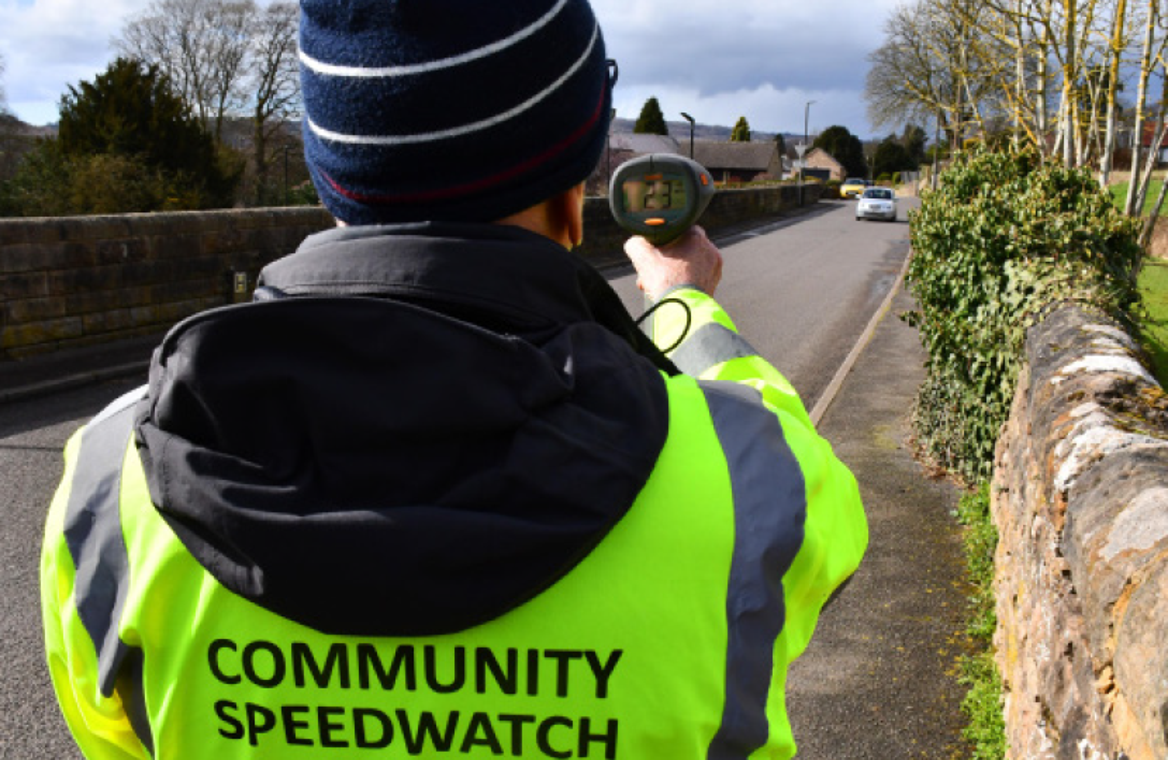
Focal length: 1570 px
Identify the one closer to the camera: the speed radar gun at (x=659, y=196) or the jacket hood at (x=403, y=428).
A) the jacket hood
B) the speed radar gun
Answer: A
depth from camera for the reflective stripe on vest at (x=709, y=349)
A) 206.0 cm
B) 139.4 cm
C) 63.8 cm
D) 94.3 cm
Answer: B
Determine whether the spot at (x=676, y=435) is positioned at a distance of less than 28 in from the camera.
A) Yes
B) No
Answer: B
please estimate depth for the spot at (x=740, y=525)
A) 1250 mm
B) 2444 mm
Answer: A
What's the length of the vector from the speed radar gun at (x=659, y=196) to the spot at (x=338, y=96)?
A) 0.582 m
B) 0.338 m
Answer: B
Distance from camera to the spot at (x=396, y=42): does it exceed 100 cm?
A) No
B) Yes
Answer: B
